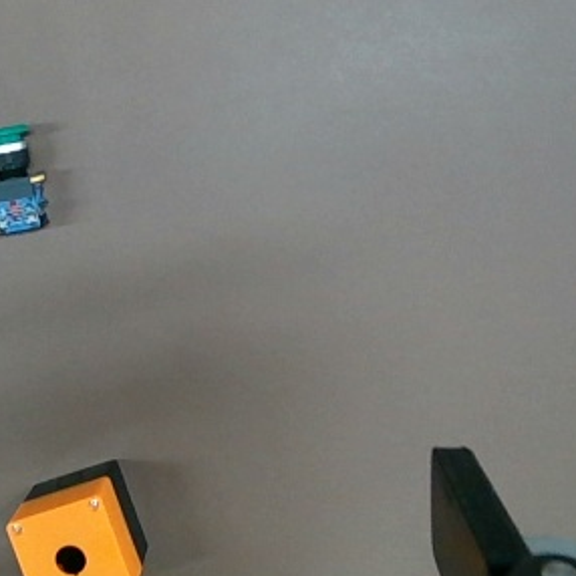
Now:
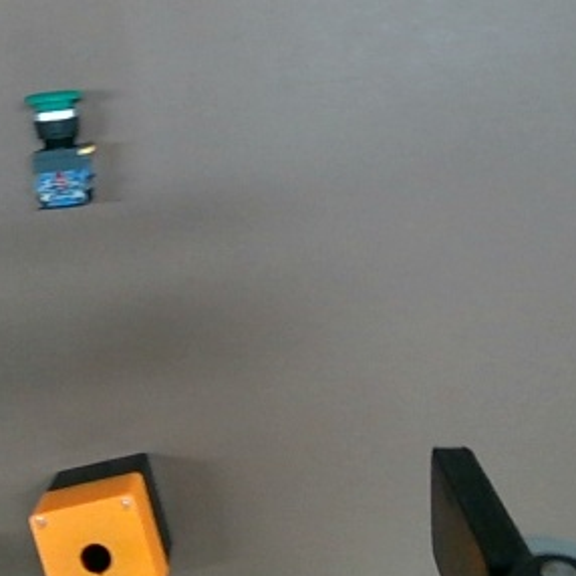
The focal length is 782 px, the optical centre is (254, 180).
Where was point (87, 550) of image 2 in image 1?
[62, 553]
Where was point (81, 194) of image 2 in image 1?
[35, 219]
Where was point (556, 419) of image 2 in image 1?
[497, 397]
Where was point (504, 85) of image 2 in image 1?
[417, 88]
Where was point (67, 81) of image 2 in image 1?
[16, 116]
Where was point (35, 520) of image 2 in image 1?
[11, 528]
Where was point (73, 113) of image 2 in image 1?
[23, 145]
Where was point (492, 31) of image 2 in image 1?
[401, 39]
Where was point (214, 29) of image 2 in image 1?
[147, 58]
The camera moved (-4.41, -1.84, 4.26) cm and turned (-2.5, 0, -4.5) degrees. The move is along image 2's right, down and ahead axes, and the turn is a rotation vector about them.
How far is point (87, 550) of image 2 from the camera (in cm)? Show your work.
Match in image 1: (62, 553)
Lens distortion: small
Corrected for the turn = (62, 553) rotated by (2.5, 0, 4.5) degrees = (39, 496)
Shift in y = 496 - 550 = -54 px
Pixels from centre = 496 - 180 = 316 px
Depth = (focal length × move down - pixels from centre × move ahead) / shift = (782 × (-1.84) - 316 × 4.26) / (-54) = (-1438.88 - 1346.16) / (-54) = -2785.04 / (-54) = 51.6 cm
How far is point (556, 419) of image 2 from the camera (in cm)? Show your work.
Match in image 1: (497, 397)
Lens distortion: small
Corrected for the turn = (497, 397) rotated by (2.5, 0, 4.5) degrees = (478, 379)
Shift in x = 478 - 556 = -78 px
Pixels from centre = 478 - 254 = 224 px
Depth = (focal length × move right - pixels from centre × move ahead) / shift = (782 × (-4.41) - 224 × 4.26) / (-78) = (-3448.62 - 954.24) / (-78) = -4402.86 / (-78) = 56.4 cm
